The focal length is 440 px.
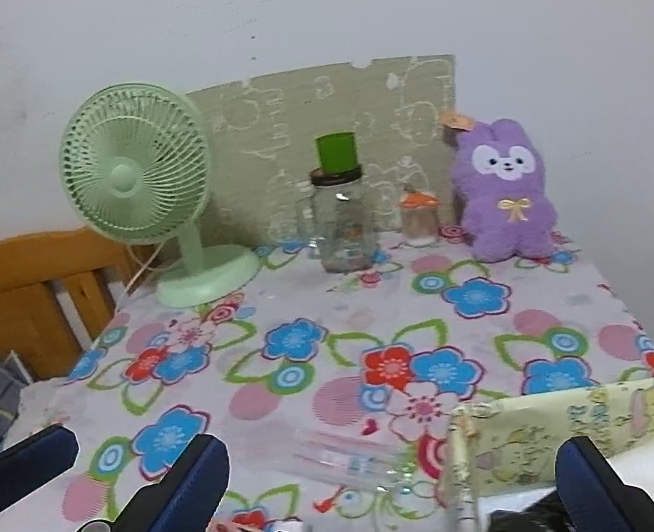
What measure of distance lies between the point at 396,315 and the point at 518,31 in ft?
1.558

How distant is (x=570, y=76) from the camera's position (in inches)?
22.65

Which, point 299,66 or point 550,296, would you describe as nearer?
point 550,296

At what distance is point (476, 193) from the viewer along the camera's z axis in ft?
1.896

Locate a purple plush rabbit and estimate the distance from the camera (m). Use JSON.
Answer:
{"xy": [506, 196], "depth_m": 0.554}

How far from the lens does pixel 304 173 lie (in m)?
0.707

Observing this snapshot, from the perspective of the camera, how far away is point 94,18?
23.83 inches

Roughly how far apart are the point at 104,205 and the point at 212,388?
0.888ft

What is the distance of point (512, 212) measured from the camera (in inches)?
21.59

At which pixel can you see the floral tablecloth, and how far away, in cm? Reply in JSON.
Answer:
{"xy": [324, 345], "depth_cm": 46.9}

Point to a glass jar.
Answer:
[343,228]

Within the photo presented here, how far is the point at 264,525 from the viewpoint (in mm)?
280

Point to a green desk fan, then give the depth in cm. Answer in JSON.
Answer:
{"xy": [145, 174], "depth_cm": 48.8}

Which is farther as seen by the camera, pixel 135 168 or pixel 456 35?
pixel 456 35

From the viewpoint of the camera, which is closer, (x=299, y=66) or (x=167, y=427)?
(x=167, y=427)

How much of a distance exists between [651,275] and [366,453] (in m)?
0.723

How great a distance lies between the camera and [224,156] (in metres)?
0.705

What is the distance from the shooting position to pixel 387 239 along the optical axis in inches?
27.36

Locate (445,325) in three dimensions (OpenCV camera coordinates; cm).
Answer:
(12.8, 6.4, 46.3)

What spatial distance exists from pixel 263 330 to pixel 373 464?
9.74 inches

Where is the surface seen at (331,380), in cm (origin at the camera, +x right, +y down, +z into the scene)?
(0.3, 11.0, 41.6)
